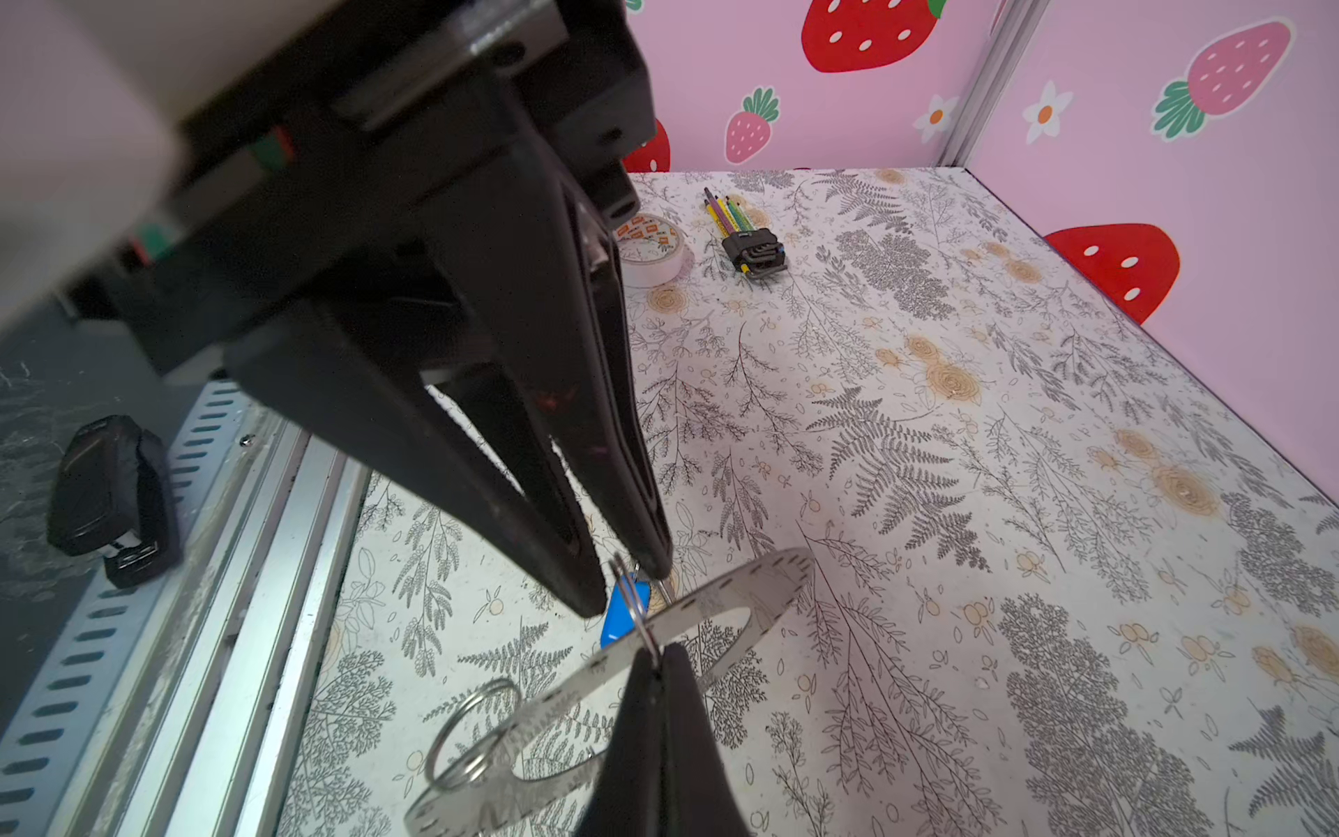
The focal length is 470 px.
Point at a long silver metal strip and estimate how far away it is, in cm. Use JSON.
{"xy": [206, 809], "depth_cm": 21.6}
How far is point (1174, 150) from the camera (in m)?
0.466
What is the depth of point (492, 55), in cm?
7.1
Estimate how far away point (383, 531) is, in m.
0.301
